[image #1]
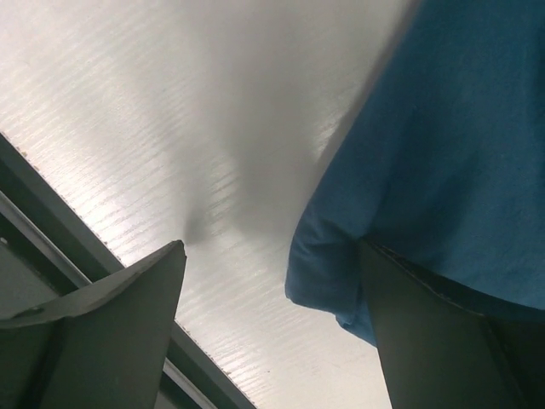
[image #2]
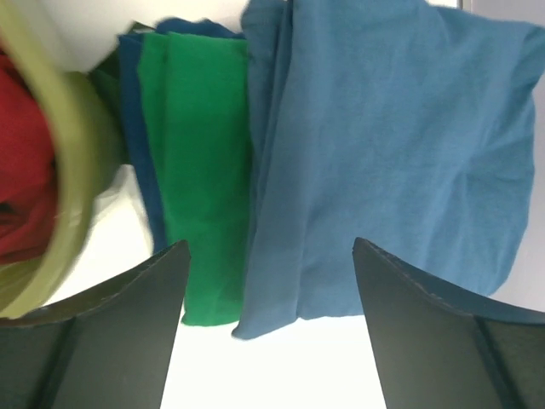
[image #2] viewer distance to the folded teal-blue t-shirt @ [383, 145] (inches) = 7.6
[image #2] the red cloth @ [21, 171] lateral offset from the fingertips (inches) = left: 4.8
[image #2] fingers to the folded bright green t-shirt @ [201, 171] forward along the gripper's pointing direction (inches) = 2.2
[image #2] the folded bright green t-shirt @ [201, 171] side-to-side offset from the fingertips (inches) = left: 1.6
